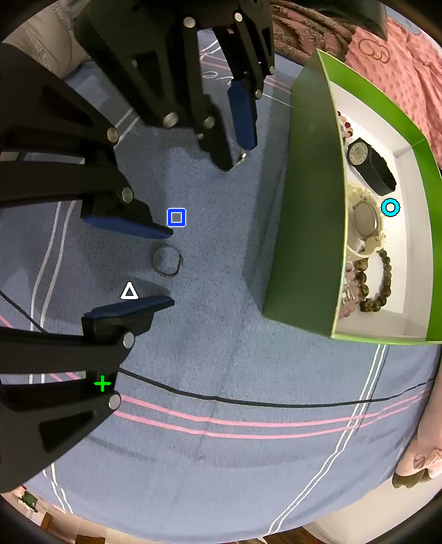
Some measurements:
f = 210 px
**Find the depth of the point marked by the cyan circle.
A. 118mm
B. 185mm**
B

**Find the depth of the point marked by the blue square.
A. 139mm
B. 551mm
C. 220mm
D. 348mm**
A

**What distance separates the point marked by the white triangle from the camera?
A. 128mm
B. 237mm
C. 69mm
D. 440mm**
A

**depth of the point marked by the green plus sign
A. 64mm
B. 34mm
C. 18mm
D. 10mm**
A

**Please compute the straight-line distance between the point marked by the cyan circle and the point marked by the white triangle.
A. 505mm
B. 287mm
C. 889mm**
B

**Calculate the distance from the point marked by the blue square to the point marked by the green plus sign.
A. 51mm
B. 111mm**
B

